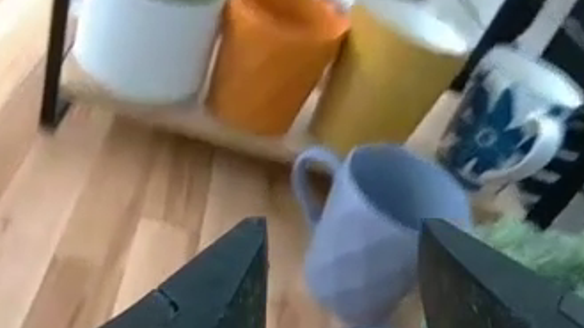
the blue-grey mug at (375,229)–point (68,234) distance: 20 cm
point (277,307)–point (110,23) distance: 22 cm
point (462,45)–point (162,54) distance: 22 cm
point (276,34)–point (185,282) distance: 32 cm
